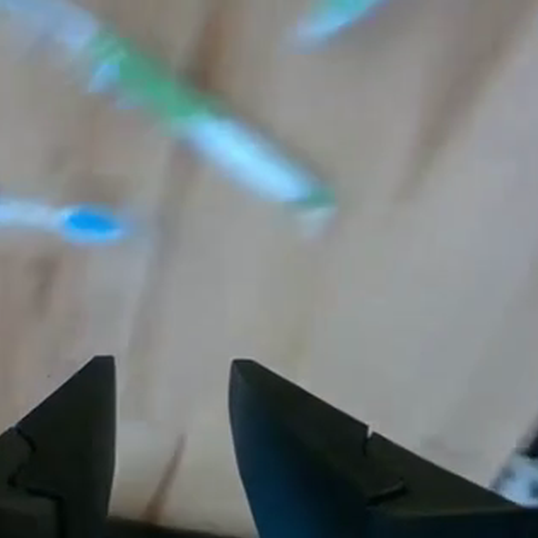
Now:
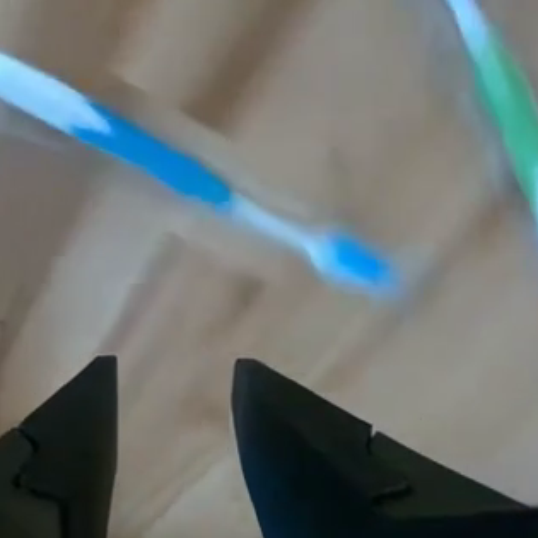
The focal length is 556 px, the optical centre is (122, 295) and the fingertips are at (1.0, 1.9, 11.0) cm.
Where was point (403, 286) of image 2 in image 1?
[147, 230]
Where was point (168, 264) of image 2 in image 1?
out of view
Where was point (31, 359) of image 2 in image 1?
out of view
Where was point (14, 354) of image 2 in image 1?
out of view
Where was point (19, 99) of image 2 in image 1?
out of view
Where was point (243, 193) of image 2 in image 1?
out of view
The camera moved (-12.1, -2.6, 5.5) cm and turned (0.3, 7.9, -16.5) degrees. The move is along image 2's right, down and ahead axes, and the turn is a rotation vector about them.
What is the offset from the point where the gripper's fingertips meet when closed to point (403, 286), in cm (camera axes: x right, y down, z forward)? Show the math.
In image 1: (147, 230)
Lens distortion: small
With the camera's turn undone = (147, 230) rotated by (-0.3, -7.9, 16.5) degrees = (88, 232)
Parallax in x = 88 - 403 = -315 px
Pixels from centre = 88 - 122 = -34 px
Depth = (focal length * move right - pixels from centre * move ahead) / parallax = (556 * (-12.1) - (-34) * 5.5) / (-315) = (-6727.6 - (-187)) / (-315) = -6540.6 / (-315) = 20.8 cm
Right of the camera = (x - centre x) * depth / focal length = (403 - 122) * 20.8 / 556 = 10.5 cm
Down from the camera = (y - centre y) * depth / focal length = (286 - 295) * 20.8 / 556 = -0.3 cm
From the fingertips = (right, down, depth) - fingertips = (10.5, -0.3, 20.8) - (1.0, 1.9, 11.0) = (9.5, -2.2, 9.8) cm
Would the fingertips close on that exact spot? no
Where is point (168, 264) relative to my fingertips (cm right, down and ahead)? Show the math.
In image 1: out of view, so can't triangulate
Depth by eye: about 21.2 cm
Right of the camera = (x - centre x) * depth / focal length = (168 - 122) * 21.2 / 556 = 1.8 cm
Down from the camera = (y - centre y) * depth / focal length = (264 - 295) * 21.2 / 556 = -1.2 cm
From the fingertips = (right, down, depth) - fingertips = (1.8, -1.2, 21.2) - (1.0, 1.9, 11.0) = (0.8, -3.1, 10.2) cm
Would the fingertips close on that exact spot? no
